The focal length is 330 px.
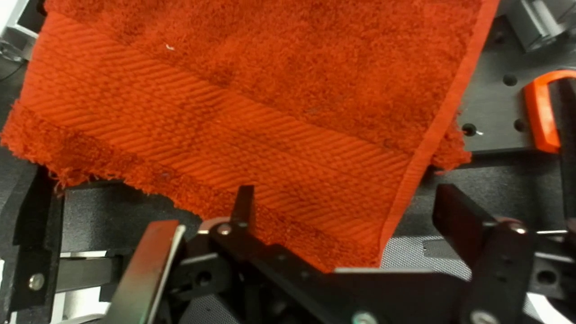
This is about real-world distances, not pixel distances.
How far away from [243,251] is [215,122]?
0.098 meters

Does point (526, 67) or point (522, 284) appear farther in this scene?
point (526, 67)

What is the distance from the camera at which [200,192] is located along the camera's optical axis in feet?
0.588

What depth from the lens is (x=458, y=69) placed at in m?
0.159

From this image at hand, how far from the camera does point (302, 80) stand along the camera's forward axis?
0.177 meters

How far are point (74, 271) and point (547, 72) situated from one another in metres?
0.281

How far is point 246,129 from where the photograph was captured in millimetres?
176

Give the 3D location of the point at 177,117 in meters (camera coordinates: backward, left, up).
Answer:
(-0.178, 0.059, 0.024)

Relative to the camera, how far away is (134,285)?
8.7cm

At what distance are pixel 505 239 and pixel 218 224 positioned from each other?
0.094 meters

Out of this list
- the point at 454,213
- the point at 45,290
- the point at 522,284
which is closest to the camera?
the point at 522,284

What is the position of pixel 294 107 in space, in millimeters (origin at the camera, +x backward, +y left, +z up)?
(-176, -4, 29)

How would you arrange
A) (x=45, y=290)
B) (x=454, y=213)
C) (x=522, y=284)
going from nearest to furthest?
(x=522, y=284) < (x=454, y=213) < (x=45, y=290)

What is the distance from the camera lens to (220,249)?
0.352 ft

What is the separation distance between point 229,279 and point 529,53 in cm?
19.1

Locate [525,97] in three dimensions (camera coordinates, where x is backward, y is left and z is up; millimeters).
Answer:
(-170, -123, 33)

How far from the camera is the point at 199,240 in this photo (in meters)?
0.117

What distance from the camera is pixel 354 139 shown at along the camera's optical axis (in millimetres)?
168

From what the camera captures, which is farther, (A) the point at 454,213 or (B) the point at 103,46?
(B) the point at 103,46

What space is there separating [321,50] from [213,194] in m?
0.097

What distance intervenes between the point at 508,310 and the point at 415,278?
0.022 m

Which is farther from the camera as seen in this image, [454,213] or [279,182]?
[279,182]

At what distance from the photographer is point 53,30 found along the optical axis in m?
0.170
